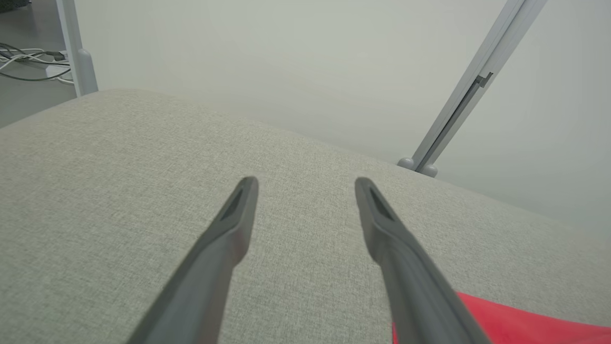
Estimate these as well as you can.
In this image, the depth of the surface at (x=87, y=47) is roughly 739 millimeters.
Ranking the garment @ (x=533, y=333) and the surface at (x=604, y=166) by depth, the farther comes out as the surface at (x=604, y=166).
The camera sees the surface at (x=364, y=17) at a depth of 531 millimeters.
